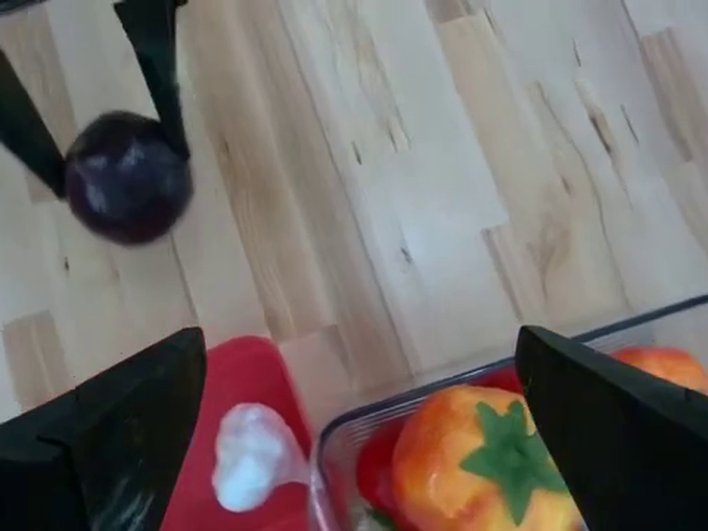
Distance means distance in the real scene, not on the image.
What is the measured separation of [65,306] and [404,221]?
9.35 inches

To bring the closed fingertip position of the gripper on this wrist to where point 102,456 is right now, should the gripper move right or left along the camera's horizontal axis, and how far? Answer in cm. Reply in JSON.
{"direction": "left", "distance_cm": 3.6}

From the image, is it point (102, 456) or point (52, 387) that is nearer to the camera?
point (102, 456)

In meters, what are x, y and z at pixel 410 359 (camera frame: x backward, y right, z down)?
(-0.315, 0.036, 0.061)

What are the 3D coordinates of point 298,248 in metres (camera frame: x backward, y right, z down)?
(-0.322, -0.038, -0.011)

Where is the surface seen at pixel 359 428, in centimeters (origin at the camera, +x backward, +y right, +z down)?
(-30.0, 0.3, 10.2)

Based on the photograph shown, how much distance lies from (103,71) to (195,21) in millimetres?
76

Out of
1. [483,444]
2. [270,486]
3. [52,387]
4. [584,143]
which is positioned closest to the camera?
[483,444]

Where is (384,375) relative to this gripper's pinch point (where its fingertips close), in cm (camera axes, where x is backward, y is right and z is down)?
(-20.4, 1.7, 5.1)

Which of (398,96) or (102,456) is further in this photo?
(398,96)

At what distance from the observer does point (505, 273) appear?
1.063ft

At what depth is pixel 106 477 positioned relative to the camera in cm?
6.4

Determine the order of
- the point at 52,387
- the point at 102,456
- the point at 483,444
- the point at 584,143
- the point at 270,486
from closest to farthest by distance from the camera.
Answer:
the point at 102,456
the point at 483,444
the point at 270,486
the point at 52,387
the point at 584,143

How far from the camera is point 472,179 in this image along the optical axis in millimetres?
332

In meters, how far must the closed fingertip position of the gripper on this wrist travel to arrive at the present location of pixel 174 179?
0.16

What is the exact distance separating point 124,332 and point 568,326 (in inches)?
11.51

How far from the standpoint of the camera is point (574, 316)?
322 millimetres

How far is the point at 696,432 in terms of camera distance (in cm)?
6.5

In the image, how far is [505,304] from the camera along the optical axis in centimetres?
32.1

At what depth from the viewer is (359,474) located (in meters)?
0.26

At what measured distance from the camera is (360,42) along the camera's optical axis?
13.52 inches

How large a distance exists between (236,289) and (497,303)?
0.565 feet

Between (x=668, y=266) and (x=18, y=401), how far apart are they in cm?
44.0

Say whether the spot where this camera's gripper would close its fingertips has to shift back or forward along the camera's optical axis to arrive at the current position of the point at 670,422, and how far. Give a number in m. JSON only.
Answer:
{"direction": "back", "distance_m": 0.041}

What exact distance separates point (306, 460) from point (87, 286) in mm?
187

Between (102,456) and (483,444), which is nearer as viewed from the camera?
(102,456)

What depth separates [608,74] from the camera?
0.34 metres
